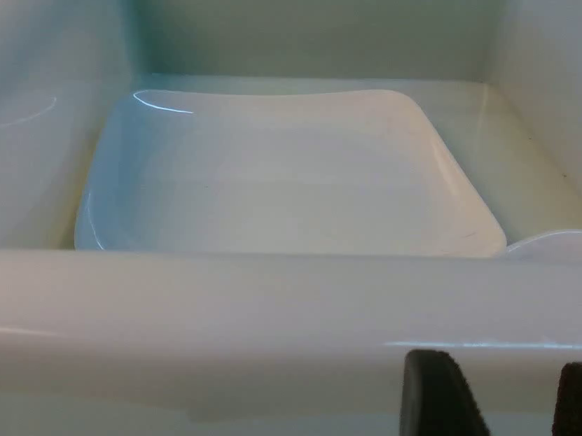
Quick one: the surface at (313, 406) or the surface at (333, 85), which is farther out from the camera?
the surface at (333, 85)
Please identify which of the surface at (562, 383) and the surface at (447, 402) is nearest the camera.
the surface at (447, 402)
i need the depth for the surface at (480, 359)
119 mm
